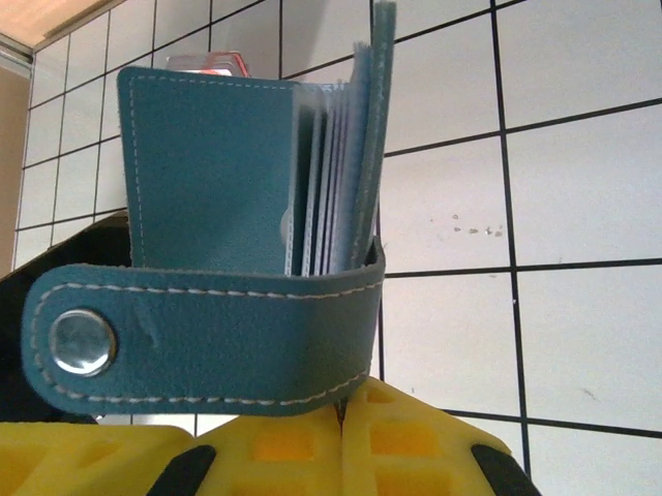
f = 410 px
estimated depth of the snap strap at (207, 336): 6cm
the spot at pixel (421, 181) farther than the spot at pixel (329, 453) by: 26cm
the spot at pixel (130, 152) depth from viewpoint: 13cm
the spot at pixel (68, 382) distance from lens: 6cm
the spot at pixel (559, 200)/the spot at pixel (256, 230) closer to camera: the spot at pixel (256, 230)
